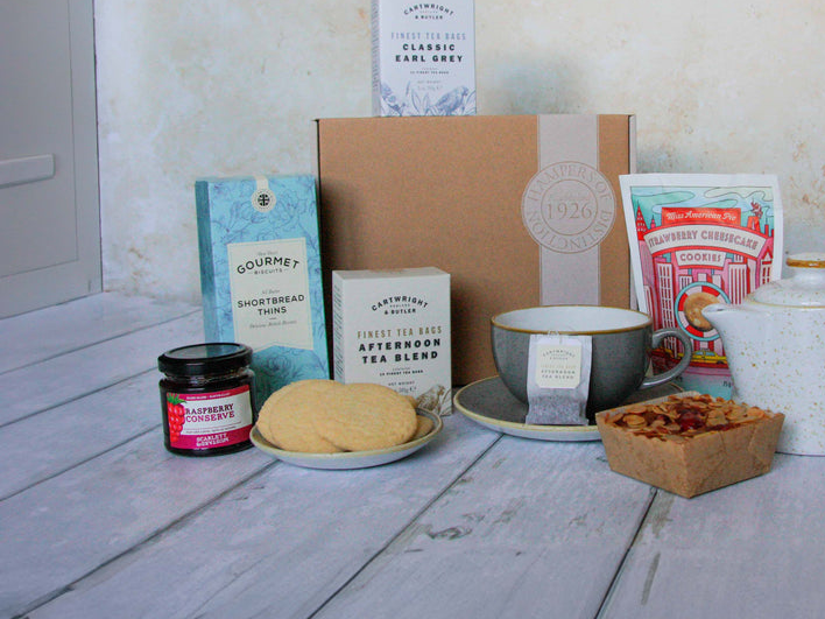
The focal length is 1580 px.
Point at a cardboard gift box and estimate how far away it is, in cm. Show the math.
Pixel: (481, 212)
Edge pixels: (321, 191), (623, 229)
Apparent size = sqrt((623 - 321)^2 + (229 - 191)^2) = 304 px
True size ≈ 24.2 cm
Distance from the camera = focal length * true size / apparent size = 1580 * 24.2 / 304 = 125.8 cm
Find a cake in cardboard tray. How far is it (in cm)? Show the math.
Pixel: (690, 441)
Edge pixels: (601, 441), (776, 441)
Apparent size = 776 - 601 = 175 px
True size ≈ 11.2 cm
Distance from the camera = focal length * true size / apparent size = 1580 * 11.2 / 175 = 101.1 cm
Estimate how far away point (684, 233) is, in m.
1.183
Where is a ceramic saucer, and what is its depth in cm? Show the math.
Pixel: (514, 412)
Edge pixels: (456, 407), (677, 391)
Apparent size = sqrt((677 - 456)^2 + (407 - 391)^2) = 222 px
True size ≈ 15.7 cm
Distance from the camera = focal length * true size / apparent size = 1580 * 15.7 / 222 = 111.7 cm
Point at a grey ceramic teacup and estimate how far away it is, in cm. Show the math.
Pixel: (606, 344)
Edge pixels: (492, 339), (690, 360)
Apparent size = sqrt((690 - 492)^2 + (360 - 339)^2) = 199 px
True size ≈ 13.9 cm
Distance from the camera = focal length * true size / apparent size = 1580 * 13.9 / 199 = 110.4 cm
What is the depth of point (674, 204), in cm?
118.7
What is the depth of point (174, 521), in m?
0.965
